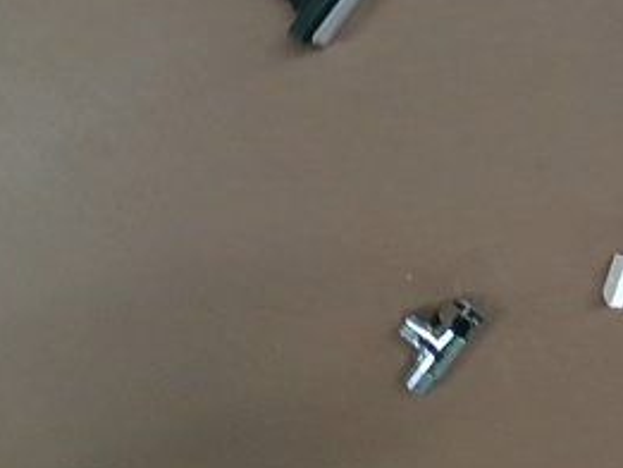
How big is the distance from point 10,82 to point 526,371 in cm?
34.3

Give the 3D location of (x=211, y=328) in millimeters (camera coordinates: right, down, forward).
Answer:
(-57, 54, 568)

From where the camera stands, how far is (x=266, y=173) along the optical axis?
1.781 feet

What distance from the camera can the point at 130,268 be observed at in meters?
0.568

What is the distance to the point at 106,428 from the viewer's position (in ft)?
1.942

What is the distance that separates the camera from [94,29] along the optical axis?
542 mm

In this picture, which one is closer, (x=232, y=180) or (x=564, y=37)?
(x=564, y=37)

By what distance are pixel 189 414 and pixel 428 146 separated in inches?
8.50

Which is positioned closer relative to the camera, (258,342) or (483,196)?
(483,196)

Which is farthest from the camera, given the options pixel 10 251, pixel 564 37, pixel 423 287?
pixel 10 251

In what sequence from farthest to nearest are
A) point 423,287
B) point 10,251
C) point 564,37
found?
point 10,251
point 423,287
point 564,37

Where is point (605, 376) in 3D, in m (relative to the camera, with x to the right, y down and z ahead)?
(0.172, 0.084, 0.534)

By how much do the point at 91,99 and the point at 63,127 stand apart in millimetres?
24

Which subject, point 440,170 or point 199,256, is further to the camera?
point 199,256

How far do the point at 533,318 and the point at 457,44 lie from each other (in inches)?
6.50

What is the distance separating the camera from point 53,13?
54.4 cm

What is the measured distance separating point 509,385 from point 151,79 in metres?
0.274

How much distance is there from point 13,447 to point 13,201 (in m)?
0.152

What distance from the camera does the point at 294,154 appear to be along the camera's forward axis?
21.17 inches

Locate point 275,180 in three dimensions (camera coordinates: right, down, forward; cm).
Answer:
(-1.9, -3.2, 54.3)

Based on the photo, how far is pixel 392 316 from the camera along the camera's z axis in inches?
21.58

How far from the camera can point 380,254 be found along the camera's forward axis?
21.31 inches

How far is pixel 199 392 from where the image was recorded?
0.577m
